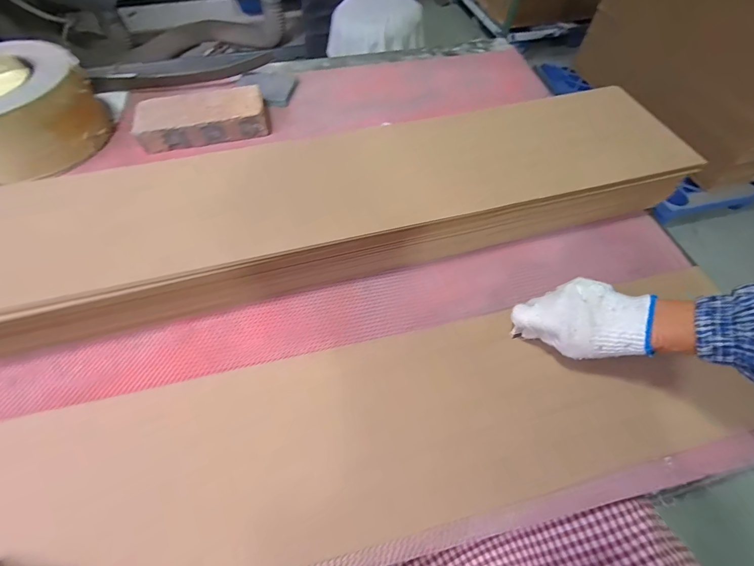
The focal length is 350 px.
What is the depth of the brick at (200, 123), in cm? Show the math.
Endpoints: (130, 129), (266, 107)
Physical span ≈ 25.7 cm
Span in the image = √((266 − 130)² + (129 − 107)²) = 138 px
Depth = focal length × physical span / span in the image = 350 × 25.7 / 138 = 65.2 cm
